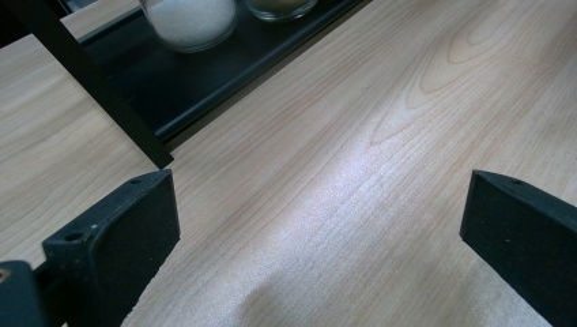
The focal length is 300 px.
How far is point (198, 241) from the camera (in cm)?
13.3
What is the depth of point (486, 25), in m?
0.185
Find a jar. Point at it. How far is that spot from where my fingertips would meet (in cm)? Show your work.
Where the fingertips would meet: pixel (313, 183), depth ≈ 11.4 cm
Jar: pixel (193, 23), depth ≈ 20.0 cm
Forward = object depth - fingertip depth = 20.0 - 11.4 = 8.6 cm
Right of the fingertips ≈ -7.4 cm
Down from the fingertips ≈ -10.3 cm
Distance = sqrt(forward^2 + right^2 + down^2) = sqrt(8.6^2 + (-7.4)^2 + (-10.3)^2) = 15.3 cm
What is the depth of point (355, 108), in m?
0.164
